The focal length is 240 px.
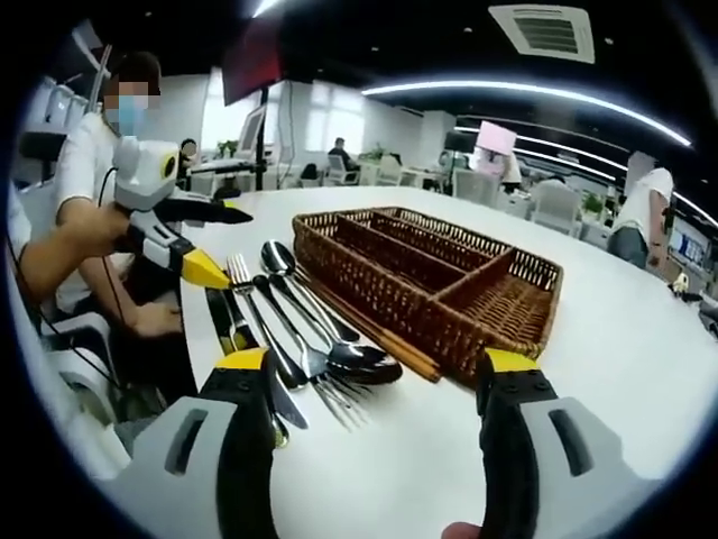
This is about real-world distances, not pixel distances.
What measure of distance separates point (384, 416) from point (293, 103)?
4731 millimetres

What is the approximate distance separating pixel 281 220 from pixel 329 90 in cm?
472.3

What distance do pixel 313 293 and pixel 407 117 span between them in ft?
20.292

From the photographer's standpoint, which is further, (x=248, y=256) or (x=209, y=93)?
(x=209, y=93)

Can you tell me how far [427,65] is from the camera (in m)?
2.934

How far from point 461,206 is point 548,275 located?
69.9 cm

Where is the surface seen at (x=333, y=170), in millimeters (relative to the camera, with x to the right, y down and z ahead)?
(-752, -1601, 4458)

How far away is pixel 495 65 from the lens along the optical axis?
86.31 inches

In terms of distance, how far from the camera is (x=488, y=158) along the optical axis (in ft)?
8.484

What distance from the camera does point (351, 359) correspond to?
158 mm

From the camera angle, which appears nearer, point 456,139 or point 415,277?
point 415,277

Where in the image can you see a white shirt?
(79, 191)

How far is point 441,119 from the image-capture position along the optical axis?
4.810 meters

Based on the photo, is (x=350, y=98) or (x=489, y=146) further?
(x=350, y=98)

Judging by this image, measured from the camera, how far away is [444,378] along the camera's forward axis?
164 mm

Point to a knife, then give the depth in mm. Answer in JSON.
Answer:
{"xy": [230, 326], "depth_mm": 185}

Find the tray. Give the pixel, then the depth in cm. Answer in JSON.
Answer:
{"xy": [381, 298], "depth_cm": 22.0}

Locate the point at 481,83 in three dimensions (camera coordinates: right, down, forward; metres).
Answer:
(1.728, -2.640, 2.754)

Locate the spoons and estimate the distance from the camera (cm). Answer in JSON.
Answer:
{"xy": [325, 337], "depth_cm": 19.8}

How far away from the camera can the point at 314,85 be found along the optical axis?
3.725m

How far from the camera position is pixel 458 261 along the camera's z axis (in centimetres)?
33.6
